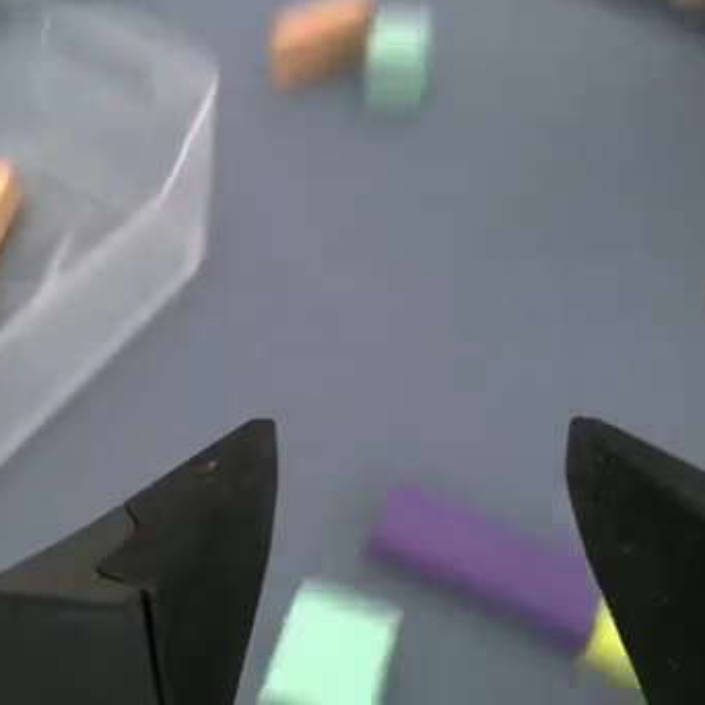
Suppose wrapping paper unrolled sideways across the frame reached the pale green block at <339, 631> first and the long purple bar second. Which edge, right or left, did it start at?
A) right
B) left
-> B
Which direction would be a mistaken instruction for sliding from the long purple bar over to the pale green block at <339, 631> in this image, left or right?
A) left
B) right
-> B
